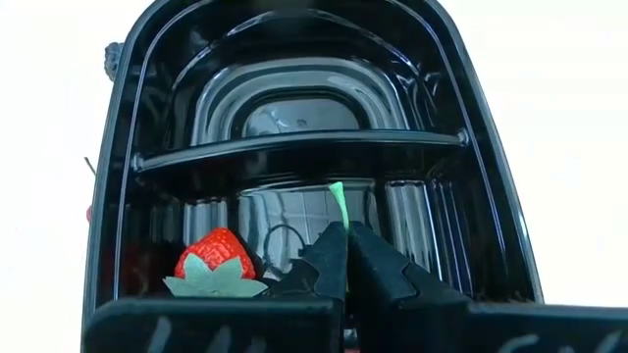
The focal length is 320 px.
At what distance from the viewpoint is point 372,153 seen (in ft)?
0.47

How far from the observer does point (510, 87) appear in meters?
0.19

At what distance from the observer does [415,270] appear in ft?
0.23

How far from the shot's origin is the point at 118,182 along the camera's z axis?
0.12 m

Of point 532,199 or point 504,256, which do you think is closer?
point 504,256

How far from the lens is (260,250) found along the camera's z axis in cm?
15.3

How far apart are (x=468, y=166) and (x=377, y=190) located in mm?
46

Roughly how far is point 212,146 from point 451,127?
0.11 m

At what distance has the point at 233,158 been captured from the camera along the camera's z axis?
13.4cm

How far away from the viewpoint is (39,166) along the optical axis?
0.16 metres

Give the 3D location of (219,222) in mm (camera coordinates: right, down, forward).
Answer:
(-48, 21, 155)

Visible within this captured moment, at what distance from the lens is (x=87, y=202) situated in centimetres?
15.8

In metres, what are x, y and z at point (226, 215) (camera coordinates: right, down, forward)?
(-0.045, 0.017, 0.157)

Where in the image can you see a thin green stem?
[339, 193]

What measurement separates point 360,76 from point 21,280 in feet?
0.64

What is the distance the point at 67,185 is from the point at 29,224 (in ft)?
0.08

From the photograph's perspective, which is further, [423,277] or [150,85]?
[150,85]
